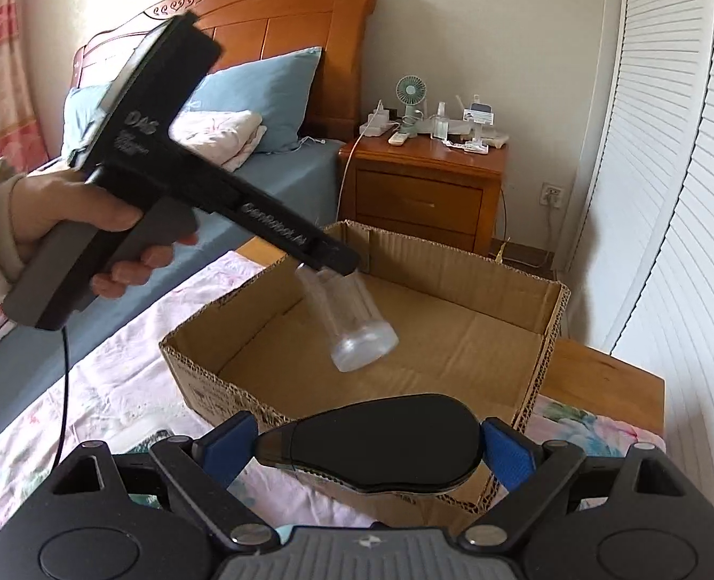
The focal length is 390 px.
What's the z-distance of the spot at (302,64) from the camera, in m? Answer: The depth is 1.123 meters.
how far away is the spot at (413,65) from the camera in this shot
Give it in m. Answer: The spot at (413,65) sits about 1.234 meters away.
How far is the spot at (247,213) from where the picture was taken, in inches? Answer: The camera is 7.4 inches from the spot at (247,213).
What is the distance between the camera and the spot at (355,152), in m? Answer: Somewhere near 1.096 meters.
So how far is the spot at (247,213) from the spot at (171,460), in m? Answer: Best guess: 0.136 meters.
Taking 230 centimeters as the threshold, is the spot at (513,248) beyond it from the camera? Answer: no
